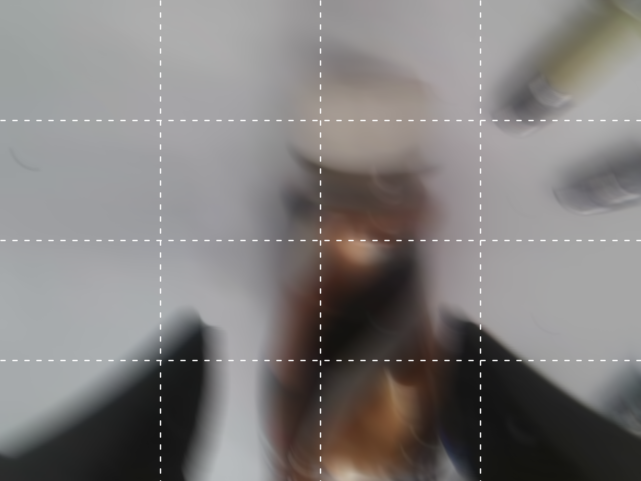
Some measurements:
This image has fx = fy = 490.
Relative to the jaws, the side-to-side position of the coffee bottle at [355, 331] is 0.6 centimeters to the right.
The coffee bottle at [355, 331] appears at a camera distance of 12.3 centimeters.
